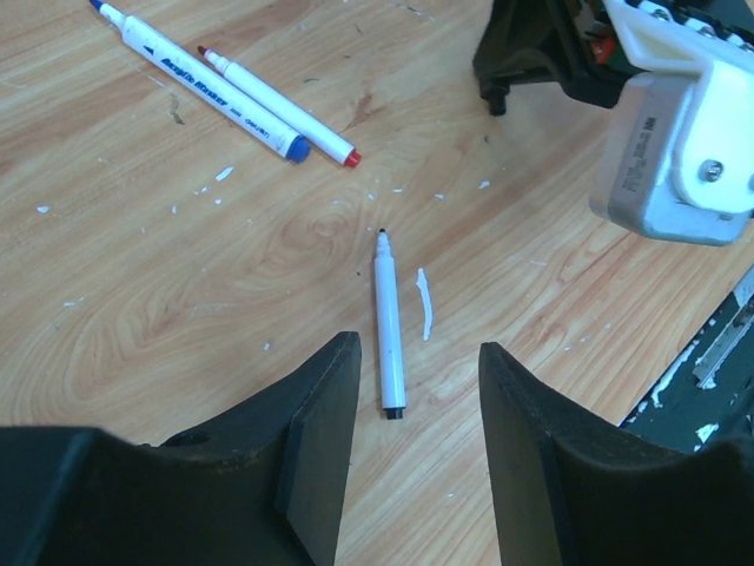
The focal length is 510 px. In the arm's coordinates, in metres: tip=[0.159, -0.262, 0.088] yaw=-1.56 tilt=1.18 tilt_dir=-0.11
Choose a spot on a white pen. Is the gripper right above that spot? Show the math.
White pen: pixel (388, 321)
Where the gripper would land: (368, 379)
Error right in the image ≈ 0.006 m
Error up in the image ≈ 0.025 m
Image right, in the arm's axes = (cos(yaw), sin(yaw)) = (cos(-1.56), sin(-1.56)) = (0.011, -1.000)
Image up, in the arm's axes = (-sin(yaw), cos(yaw)) = (1.000, 0.011)
Move = error right · image right + error up · image up = 0.006 · (0.011, -1.000) + 0.025 · (1.000, 0.011) = (0.025, -0.006) m
Target = tip + move = (0.159, -0.262) + (0.025, -0.006) = (0.184, -0.268) m
Distance to move = √(0.025² + (-0.006)²) = 0.026 m
Lined up (within 0.02 m)? 0.026 ≥ 0.02, so no
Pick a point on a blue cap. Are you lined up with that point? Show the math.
Blue cap: pixel (298, 152)
Where the gripper would land: (368, 379)
Error right in the image ≈ -0.040 m
Error up in the image ≈ 0.097 m
Image right, in the arm's axes = (cos(yaw), sin(yaw)) = (cos(-1.56), sin(-1.56)) = (0.011, -1.000)
Image up, in the arm's axes = (-sin(yaw), cos(yaw)) = (1.000, 0.011)
Move = error right · image right + error up · image up = -0.040 · (0.011, -1.000) + 0.097 · (1.000, 0.011) = (0.097, 0.041) m
Target = tip + move = (0.159, -0.262) + (0.097, 0.041) = (0.256, -0.221) m
Distance to move = √(0.097² + 0.041²) = 0.105 m
Lined up (within 0.02 m)? 0.105 ≥ 0.02, so no
